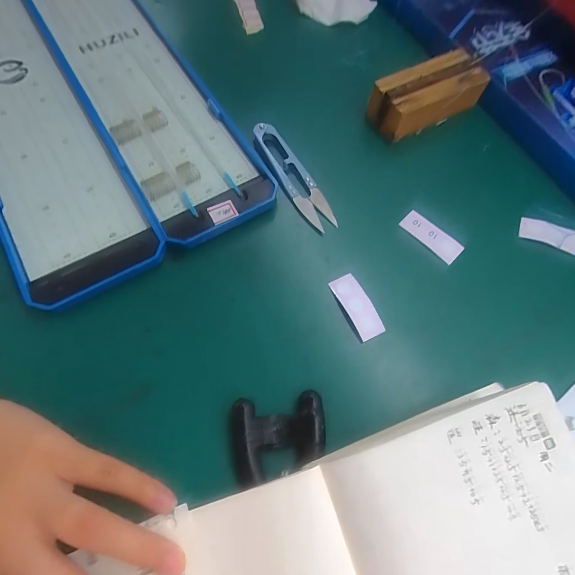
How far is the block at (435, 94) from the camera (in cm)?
28.5
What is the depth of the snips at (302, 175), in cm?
26.7
